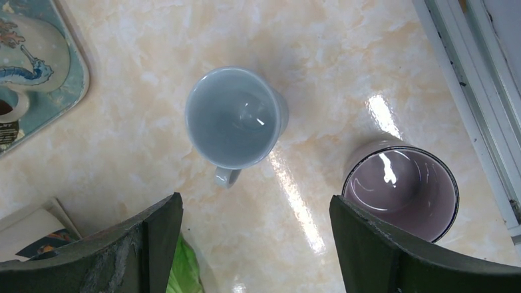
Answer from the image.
the light blue mug at (237, 112) distance from fingertips:
183 millimeters
remaining end effector advance to the pale mug at (25, 52):
225 millimeters
fingertip plane to the purple mug at (399, 184):
99 millimeters
the pale mug at (25, 52) offset left or right of the gripper:
left by 267 millimeters
